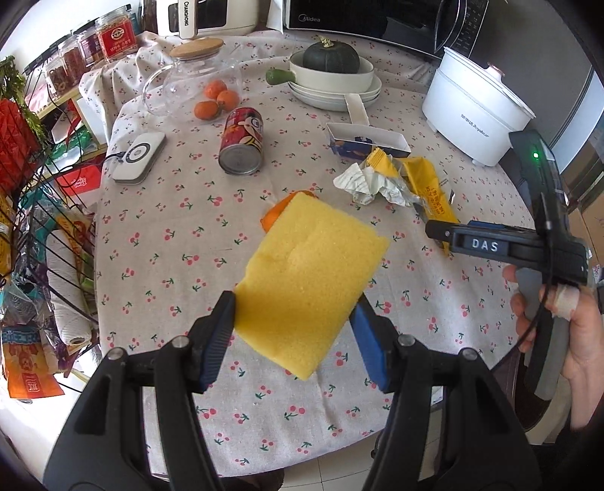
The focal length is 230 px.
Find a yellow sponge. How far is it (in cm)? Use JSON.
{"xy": [311, 268], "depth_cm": 11.4}
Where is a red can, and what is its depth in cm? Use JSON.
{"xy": [240, 157], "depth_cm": 25.0}
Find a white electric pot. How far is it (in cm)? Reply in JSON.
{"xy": [468, 104], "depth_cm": 26.5}
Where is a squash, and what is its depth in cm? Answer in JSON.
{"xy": [334, 57], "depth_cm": 28.8}
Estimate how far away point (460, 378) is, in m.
0.05
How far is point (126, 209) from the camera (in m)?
0.24
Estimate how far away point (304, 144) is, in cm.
30.6
